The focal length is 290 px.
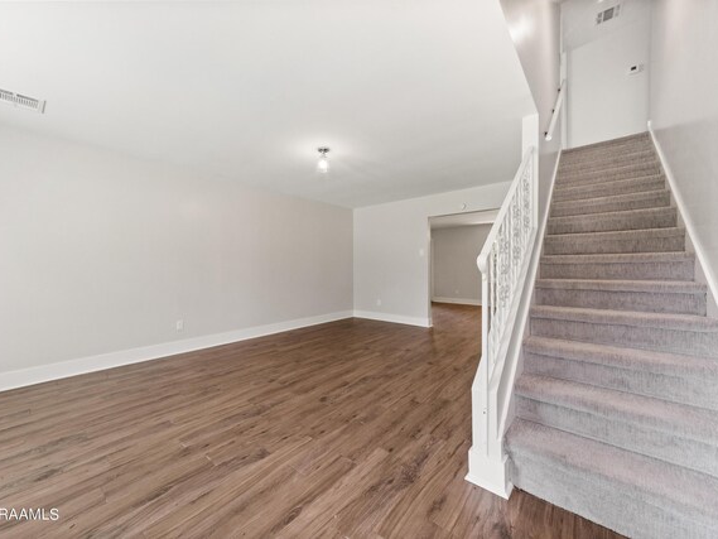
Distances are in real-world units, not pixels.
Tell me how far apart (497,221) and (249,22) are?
1.73 m

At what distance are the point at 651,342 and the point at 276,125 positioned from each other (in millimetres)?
3139

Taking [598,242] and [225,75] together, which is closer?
[225,75]

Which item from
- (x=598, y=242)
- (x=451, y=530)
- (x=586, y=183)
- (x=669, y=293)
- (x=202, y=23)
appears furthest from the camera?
(x=586, y=183)

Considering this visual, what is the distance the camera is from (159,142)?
2929 mm

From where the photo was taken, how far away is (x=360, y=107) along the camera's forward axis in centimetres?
236

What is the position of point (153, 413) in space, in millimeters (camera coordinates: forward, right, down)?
(2167, -1603, 1117)

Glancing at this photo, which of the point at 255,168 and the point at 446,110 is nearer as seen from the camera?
the point at 446,110

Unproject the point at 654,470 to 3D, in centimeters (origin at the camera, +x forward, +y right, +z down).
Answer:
(128, 128, 87)

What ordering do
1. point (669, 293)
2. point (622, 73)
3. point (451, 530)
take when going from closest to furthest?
point (451, 530) → point (669, 293) → point (622, 73)

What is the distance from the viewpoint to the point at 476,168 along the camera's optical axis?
12.7ft

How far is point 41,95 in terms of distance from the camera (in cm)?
210

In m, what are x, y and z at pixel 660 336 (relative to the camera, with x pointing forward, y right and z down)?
(1.69, 1.72, 0.38)

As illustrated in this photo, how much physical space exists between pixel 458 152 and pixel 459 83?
128 cm

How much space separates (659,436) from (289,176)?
4124 mm

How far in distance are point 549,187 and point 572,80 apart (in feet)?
11.7

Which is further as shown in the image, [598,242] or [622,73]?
[622,73]

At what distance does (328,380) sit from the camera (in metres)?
2.80

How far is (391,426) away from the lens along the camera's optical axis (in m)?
2.02

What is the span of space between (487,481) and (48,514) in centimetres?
209

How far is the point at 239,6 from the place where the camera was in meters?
1.45

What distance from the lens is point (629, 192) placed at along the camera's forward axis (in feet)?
9.55

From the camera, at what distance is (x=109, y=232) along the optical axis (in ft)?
10.2
